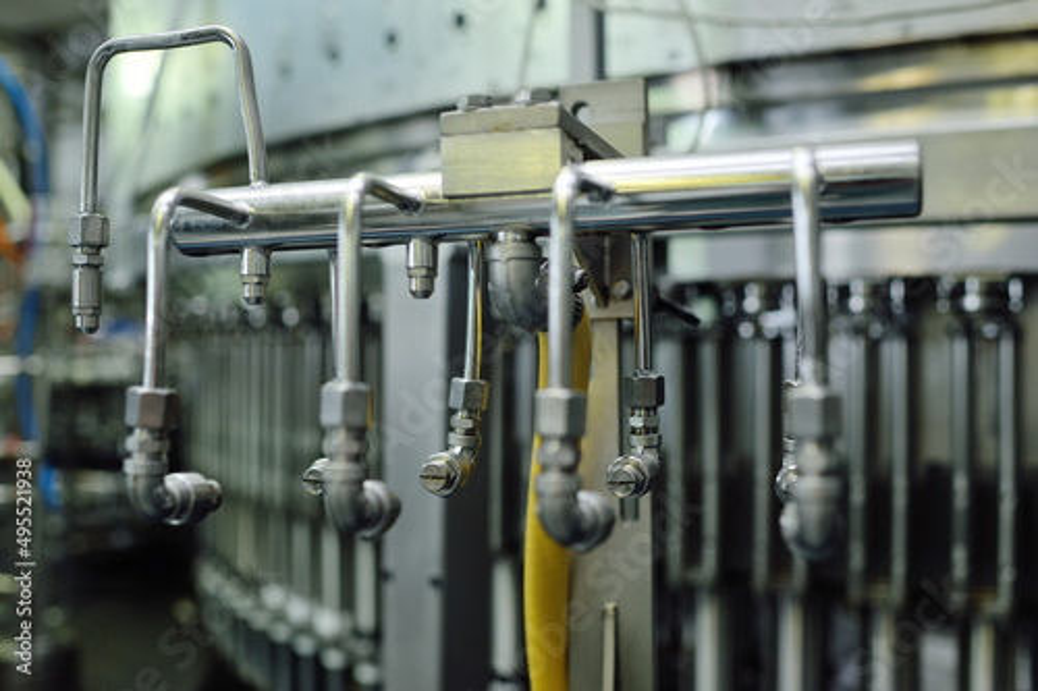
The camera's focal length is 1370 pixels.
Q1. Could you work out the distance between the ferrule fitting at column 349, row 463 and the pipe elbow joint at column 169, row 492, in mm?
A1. About 97 mm apart.

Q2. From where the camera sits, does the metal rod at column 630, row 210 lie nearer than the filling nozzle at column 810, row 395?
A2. No.

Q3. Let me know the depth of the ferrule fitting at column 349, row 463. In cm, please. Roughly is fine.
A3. Around 57 cm.

